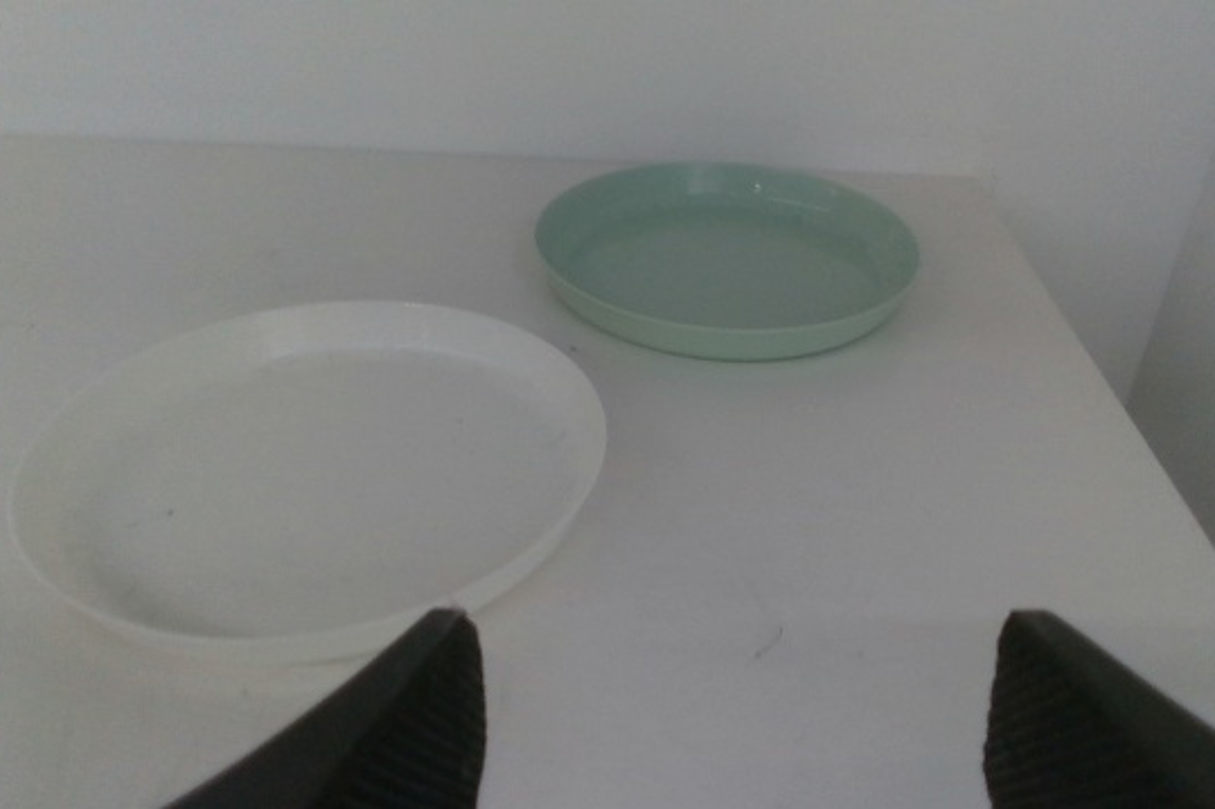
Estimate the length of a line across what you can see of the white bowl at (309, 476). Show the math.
True span ≈ 18.8 cm
Opposite edges: (12, 484), (596, 484)
Apparent span = 596 - 12 = 584 px
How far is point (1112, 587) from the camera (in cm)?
34.6
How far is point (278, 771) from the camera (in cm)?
8.0
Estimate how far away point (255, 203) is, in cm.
54.5
